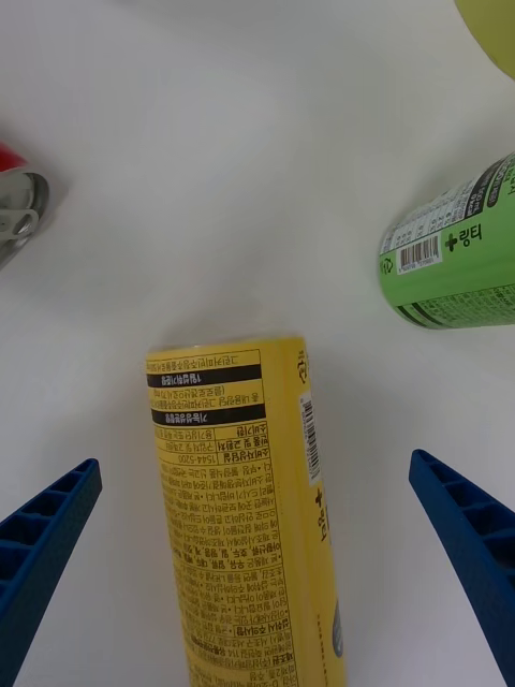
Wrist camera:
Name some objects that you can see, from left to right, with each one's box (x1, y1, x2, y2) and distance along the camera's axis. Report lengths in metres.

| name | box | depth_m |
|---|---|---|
| yellow can | [147, 338, 345, 687] | 0.138 |
| green can | [380, 154, 515, 330] | 0.159 |

